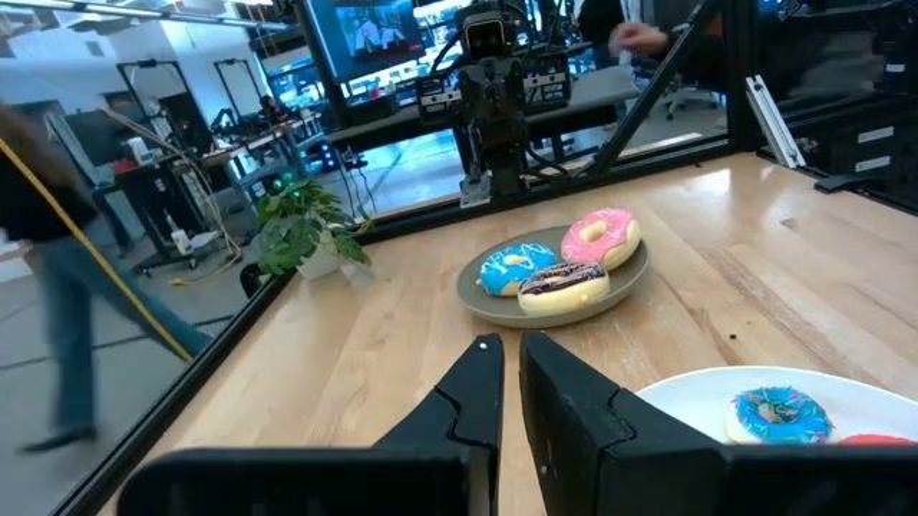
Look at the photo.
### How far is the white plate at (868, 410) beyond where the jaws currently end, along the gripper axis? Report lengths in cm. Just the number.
10.1

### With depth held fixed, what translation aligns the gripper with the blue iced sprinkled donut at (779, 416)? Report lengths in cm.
16.2 to the right and 10.9 down

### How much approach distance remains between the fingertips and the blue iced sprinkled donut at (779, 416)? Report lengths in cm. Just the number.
11.1

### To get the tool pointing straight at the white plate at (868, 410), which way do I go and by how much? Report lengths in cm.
19.9 to the right and 9.8 down

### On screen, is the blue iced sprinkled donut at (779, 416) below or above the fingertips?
below

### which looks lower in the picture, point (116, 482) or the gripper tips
point (116, 482)

